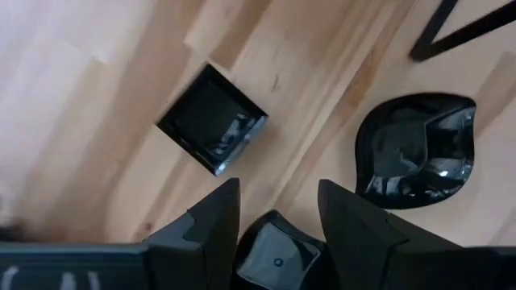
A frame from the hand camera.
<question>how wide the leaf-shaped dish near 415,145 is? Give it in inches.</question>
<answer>About 3.5 inches.</answer>
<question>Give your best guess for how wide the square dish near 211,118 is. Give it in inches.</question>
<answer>About 2.5 inches.</answer>
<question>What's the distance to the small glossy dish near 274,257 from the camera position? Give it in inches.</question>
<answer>About 7.7 inches.</answer>
